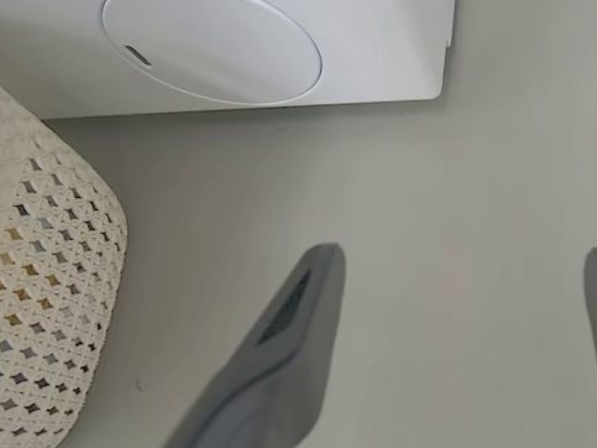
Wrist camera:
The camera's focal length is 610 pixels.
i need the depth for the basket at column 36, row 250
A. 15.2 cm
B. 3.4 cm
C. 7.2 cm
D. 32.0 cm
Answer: D
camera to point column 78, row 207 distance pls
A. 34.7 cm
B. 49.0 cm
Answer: A
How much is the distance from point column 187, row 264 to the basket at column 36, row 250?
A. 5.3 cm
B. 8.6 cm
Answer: B
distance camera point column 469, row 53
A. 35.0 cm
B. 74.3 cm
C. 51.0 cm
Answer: A
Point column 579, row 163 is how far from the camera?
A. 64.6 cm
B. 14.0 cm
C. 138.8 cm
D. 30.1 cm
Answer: D
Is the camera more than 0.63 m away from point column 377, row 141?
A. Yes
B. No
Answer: B
